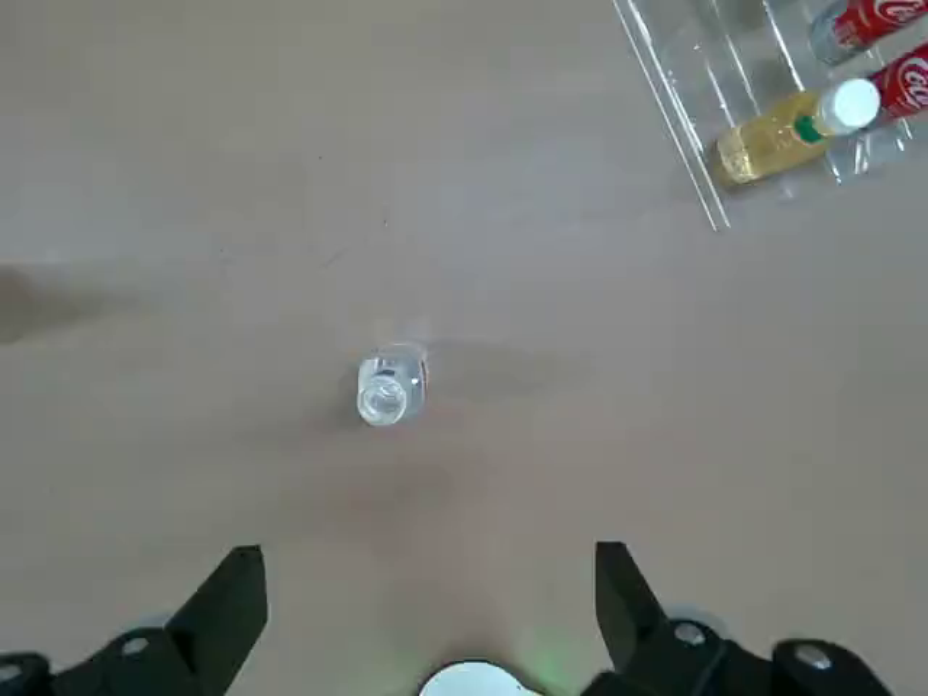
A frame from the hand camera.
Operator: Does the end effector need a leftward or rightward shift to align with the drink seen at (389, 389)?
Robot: Left
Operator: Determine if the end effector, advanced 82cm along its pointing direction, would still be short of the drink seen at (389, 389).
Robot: No
